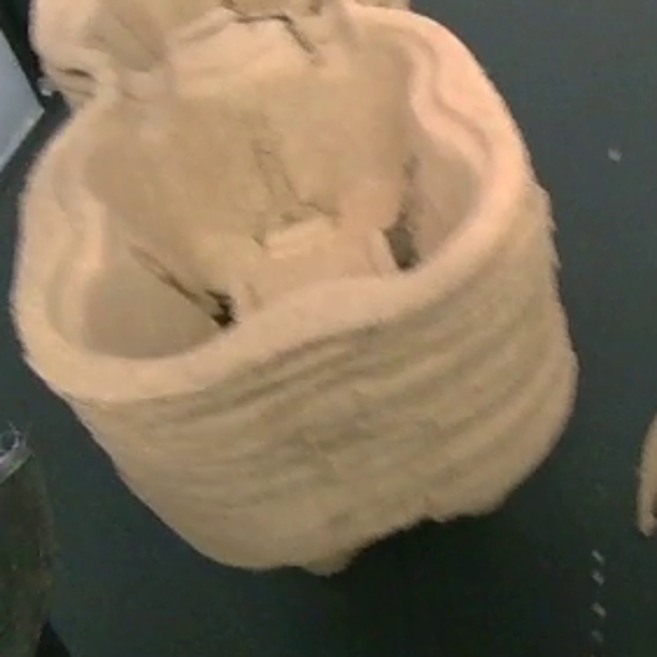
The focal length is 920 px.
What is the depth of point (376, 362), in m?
0.164
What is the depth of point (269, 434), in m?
0.168
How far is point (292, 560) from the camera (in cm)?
19.7
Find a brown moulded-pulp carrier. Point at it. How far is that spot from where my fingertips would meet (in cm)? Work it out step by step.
Where the fingertips would meet: pixel (465, 515), depth ~ 9.6 cm
Brown moulded-pulp carrier: pixel (231, 159), depth ~ 23.0 cm
Ahead = object depth - fingertip depth = 23.0 - 9.6 = 13.4 cm
Right of the fingertips ~ -5.8 cm
Down from the fingertips ~ -4.3 cm
Total distance = sqrt(ahead**2 + right**2 + down**2) = sqrt(13.4**2 + (-5.8)**2 + (-4.3)**2) = 15.2 cm
